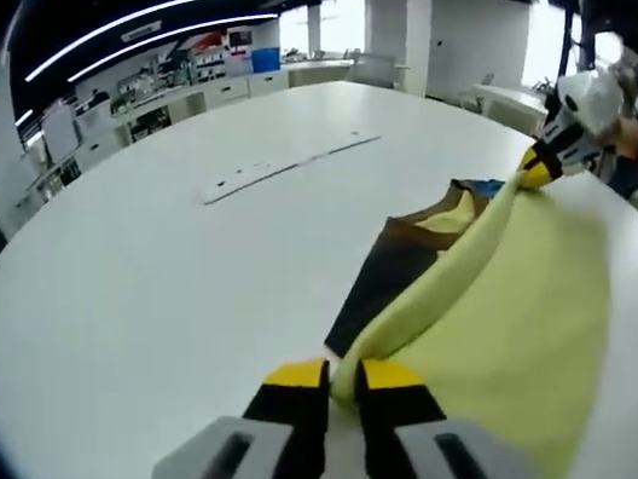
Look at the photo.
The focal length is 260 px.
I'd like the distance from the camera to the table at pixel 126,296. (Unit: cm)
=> Approx. 18.0 centimetres.
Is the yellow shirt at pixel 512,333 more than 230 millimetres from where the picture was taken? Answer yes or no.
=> No.
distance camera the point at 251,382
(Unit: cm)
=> Approx. 12.9 centimetres.
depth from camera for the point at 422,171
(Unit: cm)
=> Approx. 30.0 centimetres.
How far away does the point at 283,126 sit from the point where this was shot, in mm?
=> Approx. 465 millimetres.
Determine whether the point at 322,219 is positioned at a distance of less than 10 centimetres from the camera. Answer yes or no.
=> No.
